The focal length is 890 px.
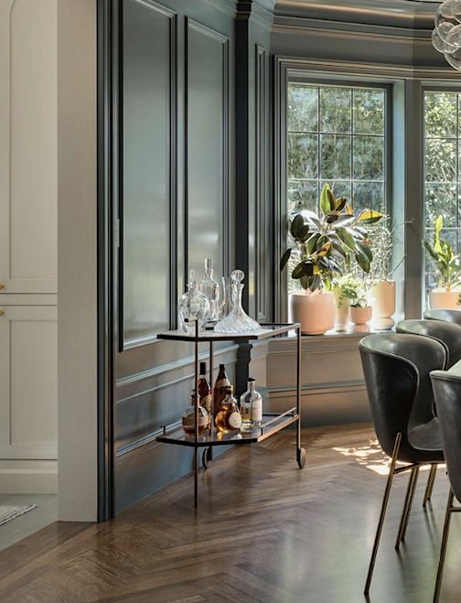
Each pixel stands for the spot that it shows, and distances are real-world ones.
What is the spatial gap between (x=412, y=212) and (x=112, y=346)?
352cm

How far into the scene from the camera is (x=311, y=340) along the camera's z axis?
21.0ft

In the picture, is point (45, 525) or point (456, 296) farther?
point (456, 296)

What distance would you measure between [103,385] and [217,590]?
123 centimetres

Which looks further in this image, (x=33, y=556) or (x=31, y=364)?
(x=31, y=364)

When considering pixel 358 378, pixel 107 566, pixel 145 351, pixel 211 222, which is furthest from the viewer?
pixel 358 378

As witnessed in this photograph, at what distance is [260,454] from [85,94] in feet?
8.19

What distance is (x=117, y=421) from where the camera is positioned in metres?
4.37

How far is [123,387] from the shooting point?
4439mm

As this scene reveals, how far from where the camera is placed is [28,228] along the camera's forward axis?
4.75 metres

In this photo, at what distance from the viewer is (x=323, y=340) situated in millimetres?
6441

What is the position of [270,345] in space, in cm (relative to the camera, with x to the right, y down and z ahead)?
(27, 30, 618)

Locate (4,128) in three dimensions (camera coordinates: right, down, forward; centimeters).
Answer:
(-120, -92, 471)

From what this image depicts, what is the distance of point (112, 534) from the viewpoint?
160 inches

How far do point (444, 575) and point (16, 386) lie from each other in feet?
8.05

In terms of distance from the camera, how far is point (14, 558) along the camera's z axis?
12.4 ft

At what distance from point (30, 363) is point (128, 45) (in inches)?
69.2

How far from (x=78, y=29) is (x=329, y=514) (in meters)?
2.58

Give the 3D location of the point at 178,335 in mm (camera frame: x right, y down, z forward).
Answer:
(-266, 173, 4611)

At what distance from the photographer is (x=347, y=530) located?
406 centimetres

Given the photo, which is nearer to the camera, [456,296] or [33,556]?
[33,556]

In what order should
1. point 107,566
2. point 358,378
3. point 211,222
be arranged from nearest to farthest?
point 107,566 < point 211,222 < point 358,378

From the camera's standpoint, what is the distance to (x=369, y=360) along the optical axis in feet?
11.2
